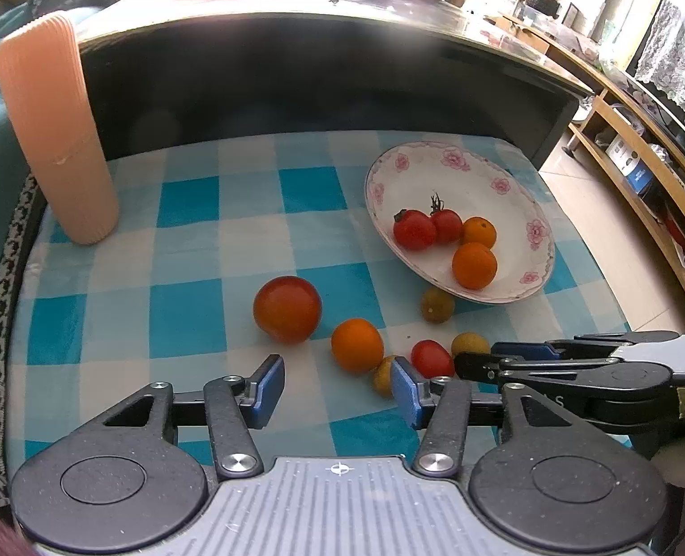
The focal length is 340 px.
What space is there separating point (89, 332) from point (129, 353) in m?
0.041

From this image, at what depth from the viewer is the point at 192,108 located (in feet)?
0.883

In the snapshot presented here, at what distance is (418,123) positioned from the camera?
0.354 m

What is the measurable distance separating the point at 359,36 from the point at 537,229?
246 mm

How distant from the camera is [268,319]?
196 mm

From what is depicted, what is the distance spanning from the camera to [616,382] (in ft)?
0.328

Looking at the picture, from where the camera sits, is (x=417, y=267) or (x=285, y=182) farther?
(x=285, y=182)

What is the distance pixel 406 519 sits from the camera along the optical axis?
0.046 metres

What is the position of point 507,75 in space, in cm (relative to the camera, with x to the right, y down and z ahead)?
(19.1, -23.6, 30.2)

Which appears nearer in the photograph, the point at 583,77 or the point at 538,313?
the point at 538,313

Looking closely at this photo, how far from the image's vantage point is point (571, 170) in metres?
1.056

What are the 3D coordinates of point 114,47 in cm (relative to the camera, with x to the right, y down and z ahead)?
(-18.9, -19.5, 17.9)

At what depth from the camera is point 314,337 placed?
0.227 metres

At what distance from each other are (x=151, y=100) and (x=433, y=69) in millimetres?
280

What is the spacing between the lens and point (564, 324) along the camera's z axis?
0.267 metres

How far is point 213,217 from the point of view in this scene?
266mm

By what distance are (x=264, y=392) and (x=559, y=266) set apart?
0.329 metres

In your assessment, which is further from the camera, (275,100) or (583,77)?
(583,77)

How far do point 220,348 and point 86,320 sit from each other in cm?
11.3

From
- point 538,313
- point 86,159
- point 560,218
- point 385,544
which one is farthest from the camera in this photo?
point 560,218

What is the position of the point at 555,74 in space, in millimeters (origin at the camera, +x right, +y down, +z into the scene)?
(257, -248, 287)

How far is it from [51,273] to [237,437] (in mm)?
263

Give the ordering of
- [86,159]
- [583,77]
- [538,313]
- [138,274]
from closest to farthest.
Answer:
[86,159]
[138,274]
[538,313]
[583,77]
